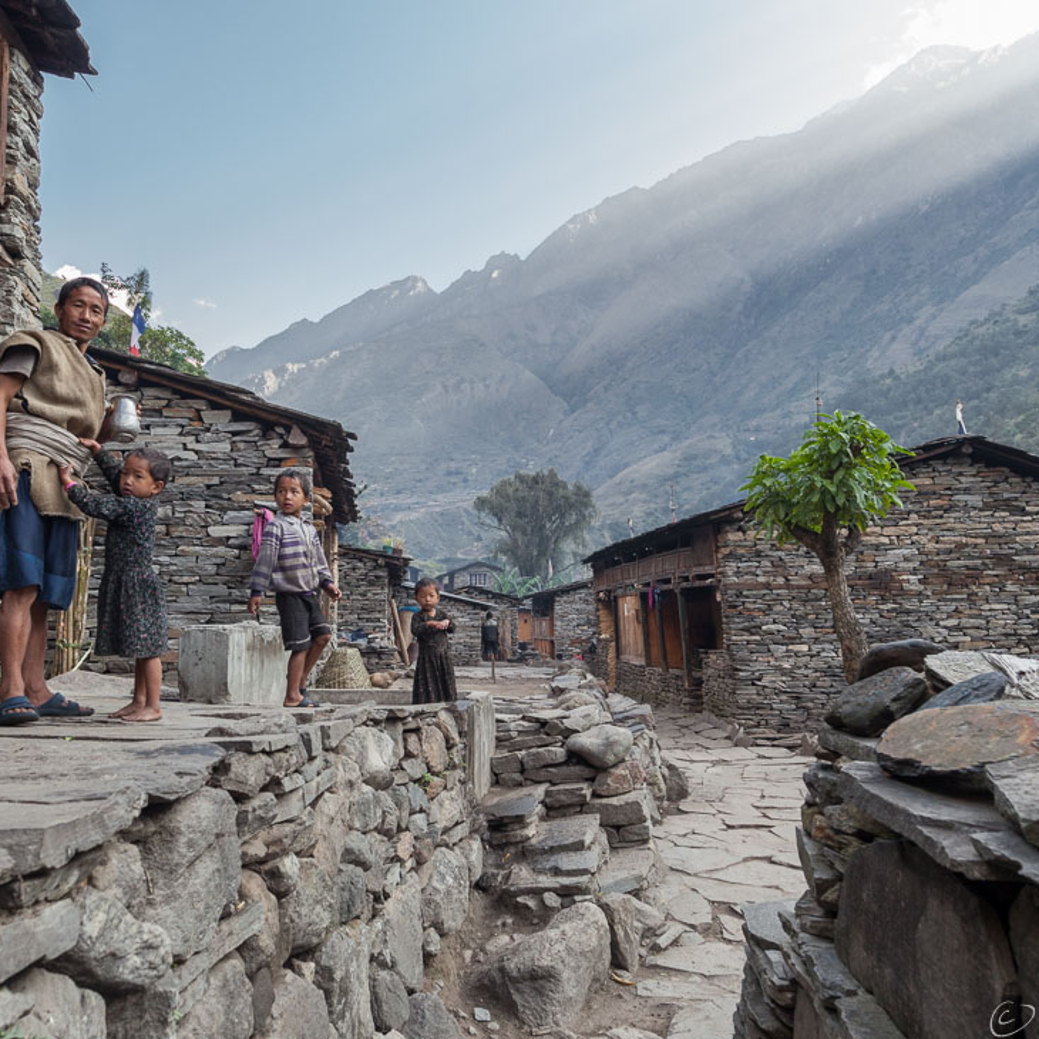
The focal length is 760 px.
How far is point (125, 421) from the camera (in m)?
3.86
